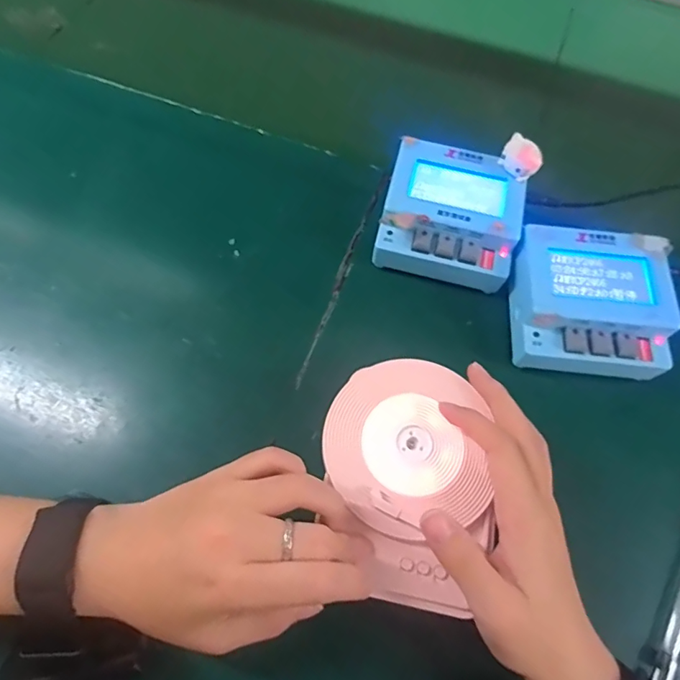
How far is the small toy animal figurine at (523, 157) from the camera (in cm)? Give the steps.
Endpoints: (504, 144), (538, 171)
Physical span ≈ 3.2 cm
Span in pixels = √((538 − 504)² + (171 − 144)²) = 43 px
Focal length ≈ 480 px
Distance from the camera = focal length × physical span / span in pixels = 480 × 3.2 / 43 = 35.7 cm
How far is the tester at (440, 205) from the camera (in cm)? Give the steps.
Endpoints: (385, 198), (522, 231)
Physical span ≈ 11.1 cm
Span in pixels = √((522 − 385)² + (231 − 198)²) = 141 px
Distance from the camera = focal length × physical span / span in pixels = 480 × 11.1 / 141 = 37.8 cm
